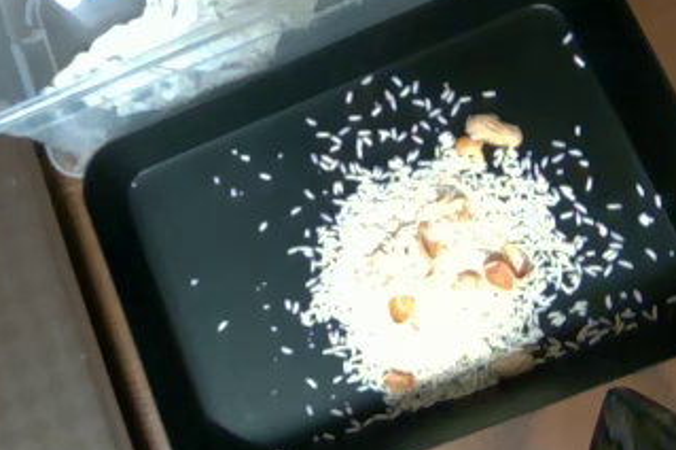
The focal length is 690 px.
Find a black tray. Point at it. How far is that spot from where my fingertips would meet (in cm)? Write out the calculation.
Where the fingertips would meet: at (242, 447), depth ≈ 9.5 cm
Black tray: at (530, 37), depth ≈ 35.4 cm
Forward = object depth - fingertip depth = 35.4 - 9.5 = 25.9 cm
Right of the fingertips ≈ 14.9 cm
Down from the fingertips ≈ -11.6 cm
Straight-line distance = √(forward² + right² + down²) = √(25.9² + 14.9² + (-11.6)²) = 32.1 cm
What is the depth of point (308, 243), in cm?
35.7
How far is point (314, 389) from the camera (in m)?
0.347
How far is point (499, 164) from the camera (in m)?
0.347
